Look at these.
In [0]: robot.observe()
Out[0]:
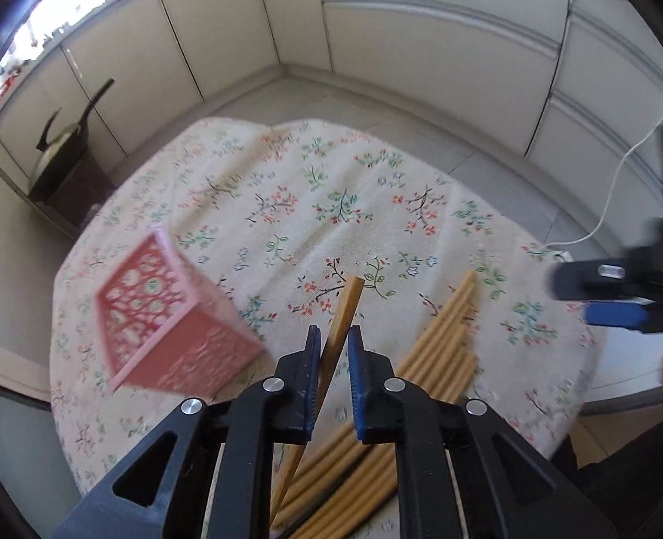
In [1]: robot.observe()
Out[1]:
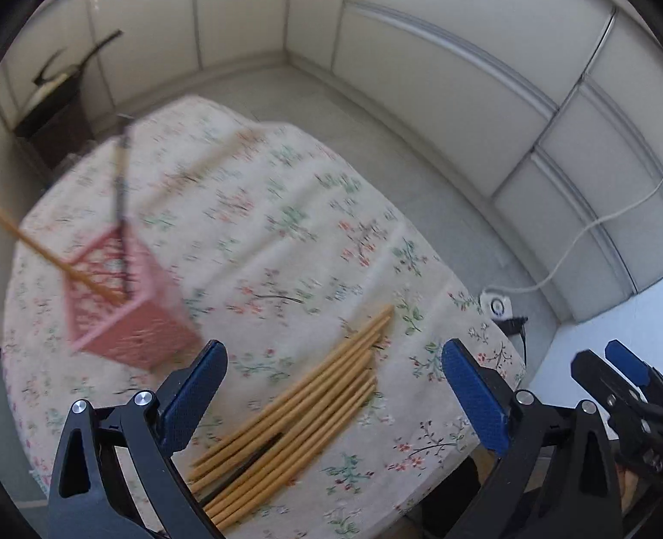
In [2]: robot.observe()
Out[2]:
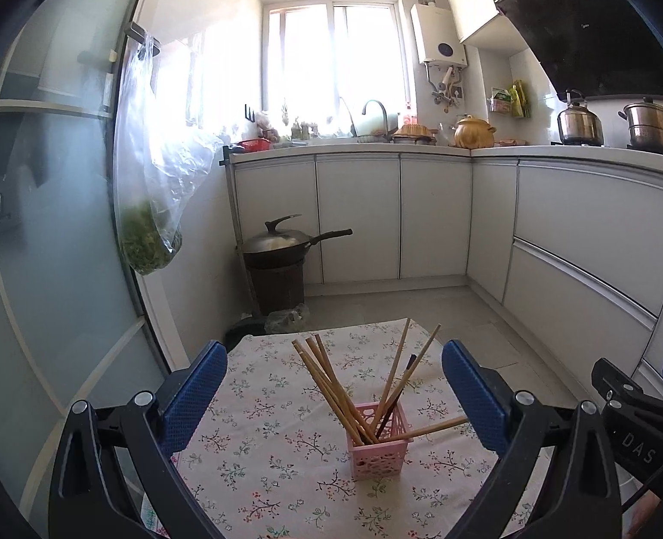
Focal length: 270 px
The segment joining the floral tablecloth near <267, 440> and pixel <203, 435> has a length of 5 inches.
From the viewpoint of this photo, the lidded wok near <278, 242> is 41 inches away.
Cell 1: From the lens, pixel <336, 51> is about 28 inches away.
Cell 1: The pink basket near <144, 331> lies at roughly 5 inches from the camera.
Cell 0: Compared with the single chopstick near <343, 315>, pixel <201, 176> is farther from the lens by 6 inches.
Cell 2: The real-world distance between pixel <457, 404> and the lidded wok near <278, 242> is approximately 33 inches.
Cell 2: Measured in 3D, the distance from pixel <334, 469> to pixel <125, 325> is 16 inches.
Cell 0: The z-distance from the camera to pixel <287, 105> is 35 inches.
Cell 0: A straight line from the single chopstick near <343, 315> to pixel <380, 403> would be 3 inches long.
